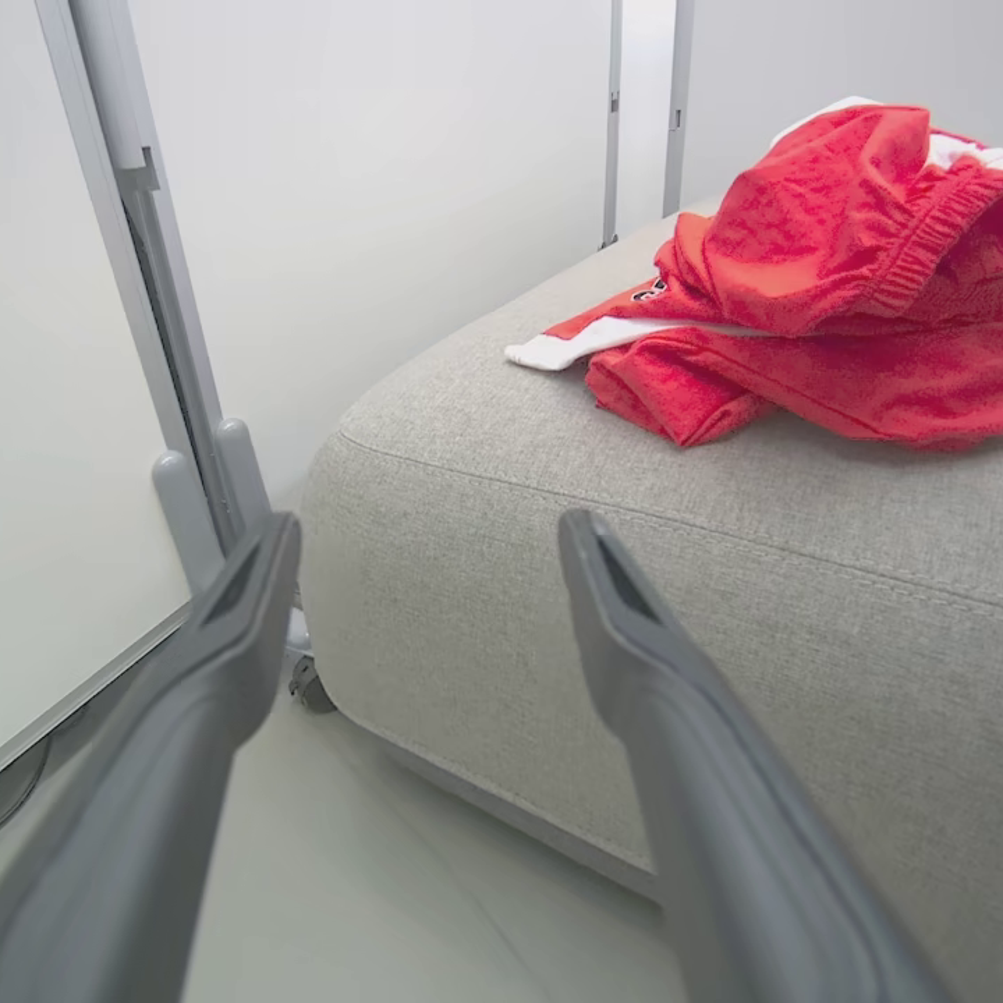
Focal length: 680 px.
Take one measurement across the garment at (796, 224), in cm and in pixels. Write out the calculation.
Physical size ≈ 13.7 cm
Edge pixels: (794, 411), (798, 123)
Size in pixels = sqrt((798 - 794)^2 + (411 - 123)^2) = 288 px
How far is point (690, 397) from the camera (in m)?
0.334
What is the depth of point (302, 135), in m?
0.706
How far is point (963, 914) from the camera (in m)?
0.279
